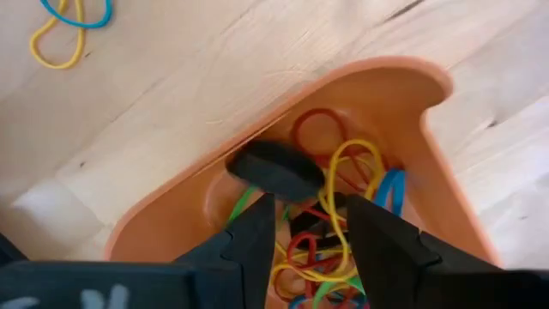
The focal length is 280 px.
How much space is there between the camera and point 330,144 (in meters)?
0.169

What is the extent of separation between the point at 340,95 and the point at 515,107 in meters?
0.110

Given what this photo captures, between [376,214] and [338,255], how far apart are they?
7.9 centimetres

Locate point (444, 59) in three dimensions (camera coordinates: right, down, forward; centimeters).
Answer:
(9.8, -5.7, 16.1)

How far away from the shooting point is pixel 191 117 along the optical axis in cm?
16.7

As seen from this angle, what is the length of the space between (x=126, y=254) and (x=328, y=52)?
14.1 cm

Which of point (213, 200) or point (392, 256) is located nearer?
point (392, 256)

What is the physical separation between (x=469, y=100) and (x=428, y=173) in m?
0.065

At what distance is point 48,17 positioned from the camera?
0.153 m

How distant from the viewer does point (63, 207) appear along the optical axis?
179mm

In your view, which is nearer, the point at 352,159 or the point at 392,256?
the point at 392,256

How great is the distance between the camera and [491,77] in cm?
16.4

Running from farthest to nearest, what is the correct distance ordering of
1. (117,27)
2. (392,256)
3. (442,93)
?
(117,27) > (442,93) > (392,256)

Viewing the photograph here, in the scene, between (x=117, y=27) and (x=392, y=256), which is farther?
(x=117, y=27)

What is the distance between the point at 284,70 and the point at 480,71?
0.117 meters

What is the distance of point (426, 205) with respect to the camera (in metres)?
0.167

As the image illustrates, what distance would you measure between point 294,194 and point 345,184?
41 mm

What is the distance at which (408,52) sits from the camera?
0.160 meters

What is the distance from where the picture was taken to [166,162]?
17.3cm

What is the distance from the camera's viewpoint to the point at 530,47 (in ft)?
0.525

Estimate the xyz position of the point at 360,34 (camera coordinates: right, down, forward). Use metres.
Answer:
(0.048, -0.070, 0.157)

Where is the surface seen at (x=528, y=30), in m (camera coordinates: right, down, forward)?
(0.144, -0.073, 0.158)

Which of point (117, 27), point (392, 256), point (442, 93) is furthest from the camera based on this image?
point (117, 27)
